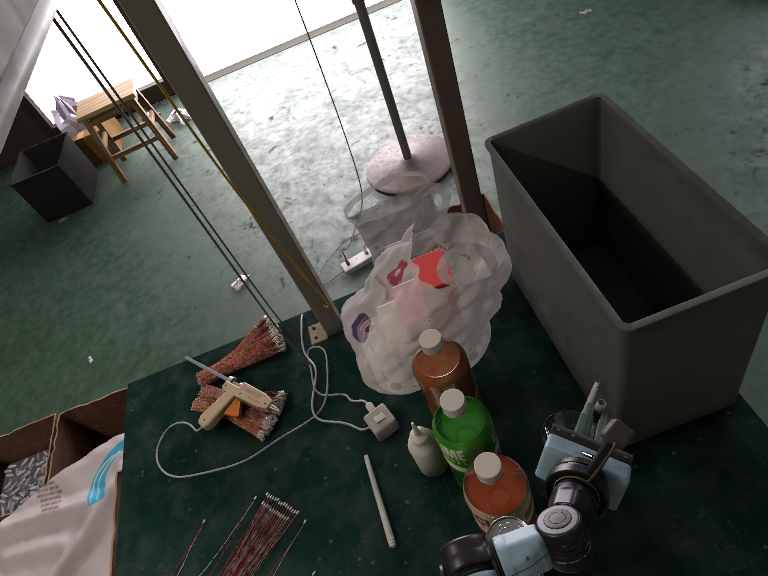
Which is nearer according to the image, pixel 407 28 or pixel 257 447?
pixel 257 447

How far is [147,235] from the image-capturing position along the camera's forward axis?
9.820 feet

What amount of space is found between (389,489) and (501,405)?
0.797 feet

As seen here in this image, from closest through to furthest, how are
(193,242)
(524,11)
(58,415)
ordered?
(58,415)
(193,242)
(524,11)

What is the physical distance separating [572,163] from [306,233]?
5.792 ft

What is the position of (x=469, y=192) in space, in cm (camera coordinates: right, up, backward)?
(15.7, 17.5, -103.9)

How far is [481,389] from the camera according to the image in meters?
1.034

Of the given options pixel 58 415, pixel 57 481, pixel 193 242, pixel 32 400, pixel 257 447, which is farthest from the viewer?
pixel 193 242

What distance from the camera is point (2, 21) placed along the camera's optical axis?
29.1cm

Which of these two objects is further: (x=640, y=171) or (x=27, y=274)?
(x=27, y=274)

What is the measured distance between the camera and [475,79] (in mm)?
3044

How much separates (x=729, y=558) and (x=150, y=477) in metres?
0.991

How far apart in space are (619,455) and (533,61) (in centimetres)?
276.8

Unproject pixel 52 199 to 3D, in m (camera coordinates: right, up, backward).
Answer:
(-1.911, 0.510, -3.271)

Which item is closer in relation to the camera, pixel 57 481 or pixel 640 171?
pixel 640 171

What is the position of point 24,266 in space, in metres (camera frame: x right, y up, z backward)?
(-1.991, 0.119, -3.143)

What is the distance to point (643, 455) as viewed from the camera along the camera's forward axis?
88.3 cm

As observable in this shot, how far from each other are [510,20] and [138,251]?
247.2 centimetres

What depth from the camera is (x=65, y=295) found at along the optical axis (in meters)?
2.863

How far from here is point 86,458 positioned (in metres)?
1.633

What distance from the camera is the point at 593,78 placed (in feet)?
9.049

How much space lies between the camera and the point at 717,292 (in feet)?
2.117

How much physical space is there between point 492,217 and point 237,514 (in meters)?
1.063
